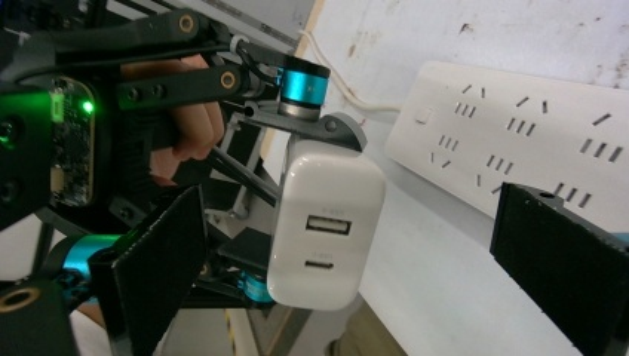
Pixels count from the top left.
How much further from the lens than pixel x=441, y=97 is pixel x=395, y=92? (Unit: cm) Answer in a sentence.
Along the optical axis, pixel x=395, y=92 is offset behind pixel x=441, y=97 by 8.6 centimeters.
Find the distance between pixel x=344, y=135 and the camera. (Unit: cm) Answer in a sentence.
The camera depth at pixel x=344, y=135 is 8.4 centimeters.
Where along the depth axis is pixel x=175, y=120, counting from the camera? (Unit: cm) Answer in a sentence.
Along the camera's viewing axis, pixel x=175, y=120 is 16.2 centimeters out.
Please compute the straight-line distance between pixel x=441, y=97 and pixel x=344, y=135. (Unit: cm) Answer in a sentence.
Pixel x=441, y=97 and pixel x=344, y=135 are 19.1 centimeters apart.
Give me the range from the camera to pixel x=389, y=245. (Unit: cm) Answer in a sentence.
The camera depth at pixel x=389, y=245 is 29.4 centimeters.
Is pixel x=410, y=57 less than 70 centimeters from the camera? True or false?
true
Estimate depth: pixel x=301, y=288. (Unit: cm) Answer in a sentence.
Seen from the camera, pixel x=301, y=288 lies at a depth of 8.0 centimeters.
